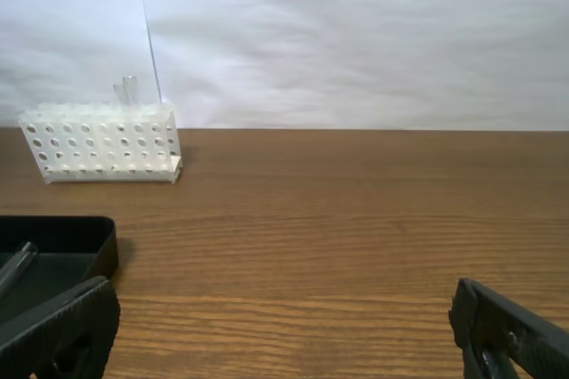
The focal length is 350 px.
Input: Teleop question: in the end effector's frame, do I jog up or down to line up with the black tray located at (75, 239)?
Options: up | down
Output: down
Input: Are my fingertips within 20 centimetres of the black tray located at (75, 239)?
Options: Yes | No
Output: No
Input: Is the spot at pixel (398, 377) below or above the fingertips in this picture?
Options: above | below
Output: below
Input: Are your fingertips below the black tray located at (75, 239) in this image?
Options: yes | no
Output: yes
